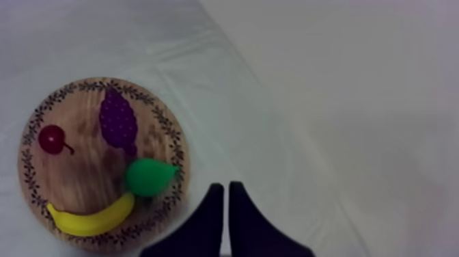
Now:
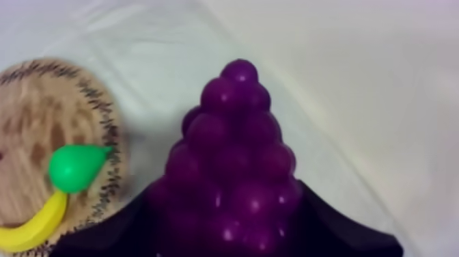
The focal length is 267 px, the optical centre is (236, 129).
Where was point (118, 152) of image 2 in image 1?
[182, 172]
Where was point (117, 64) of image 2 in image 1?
[186, 102]
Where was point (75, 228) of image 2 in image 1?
[136, 226]
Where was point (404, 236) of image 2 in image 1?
out of view
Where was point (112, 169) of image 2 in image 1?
[176, 185]
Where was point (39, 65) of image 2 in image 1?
[118, 84]
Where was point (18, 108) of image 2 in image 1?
[95, 114]
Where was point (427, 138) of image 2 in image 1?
[404, 194]
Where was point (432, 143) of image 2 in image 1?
[407, 198]
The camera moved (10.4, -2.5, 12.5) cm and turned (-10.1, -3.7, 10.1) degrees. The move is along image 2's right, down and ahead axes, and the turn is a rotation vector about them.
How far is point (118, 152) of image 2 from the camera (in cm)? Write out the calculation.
In image 1: (182, 172)
Lens distortion: too large to triangulate
Depth: about 33.5 cm
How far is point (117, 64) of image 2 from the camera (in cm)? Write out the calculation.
In image 1: (186, 102)
Lens distortion: too large to triangulate
Depth: about 37.5 cm
